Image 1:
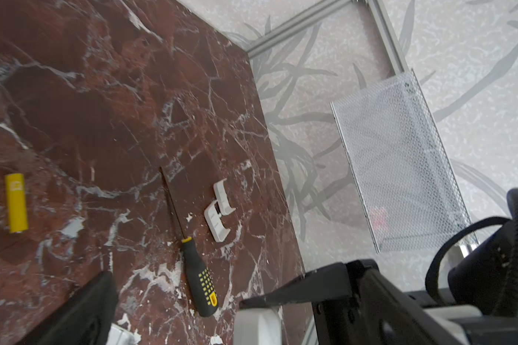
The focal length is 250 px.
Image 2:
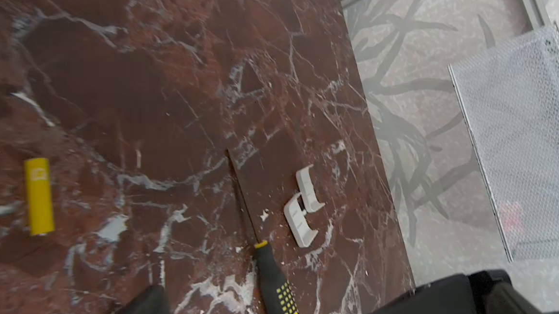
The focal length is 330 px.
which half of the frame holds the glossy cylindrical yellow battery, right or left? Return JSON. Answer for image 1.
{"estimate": "left"}

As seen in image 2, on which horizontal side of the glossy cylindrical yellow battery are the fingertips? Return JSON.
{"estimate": "right"}

